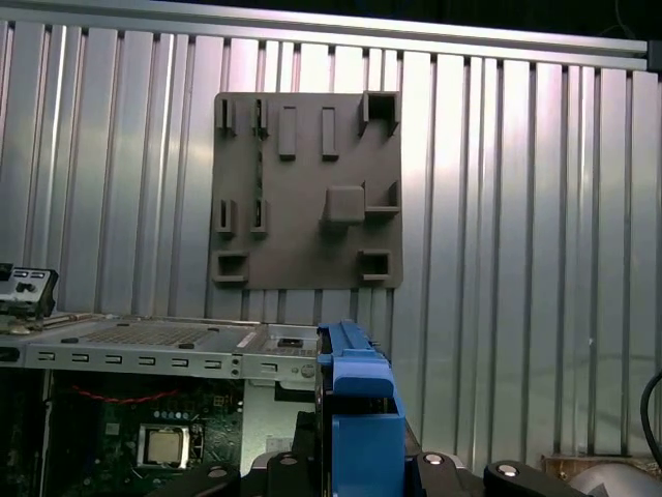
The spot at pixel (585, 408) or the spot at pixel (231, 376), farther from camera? The spot at pixel (585, 408).
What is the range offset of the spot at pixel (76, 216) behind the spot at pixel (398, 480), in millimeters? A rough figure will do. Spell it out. Three hundred thirty millimetres.
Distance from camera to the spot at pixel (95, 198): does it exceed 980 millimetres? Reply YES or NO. NO.
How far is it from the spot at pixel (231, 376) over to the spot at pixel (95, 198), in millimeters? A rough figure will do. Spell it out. Two hundred ninety-one millimetres.
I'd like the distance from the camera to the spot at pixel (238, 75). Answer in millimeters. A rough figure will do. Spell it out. Four hundred fifty-eight millimetres.
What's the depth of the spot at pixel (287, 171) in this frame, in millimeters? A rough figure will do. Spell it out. Four hundred forty-eight millimetres.
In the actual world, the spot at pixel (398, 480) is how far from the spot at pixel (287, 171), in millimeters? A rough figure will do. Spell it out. Three hundred seventy-six millimetres.
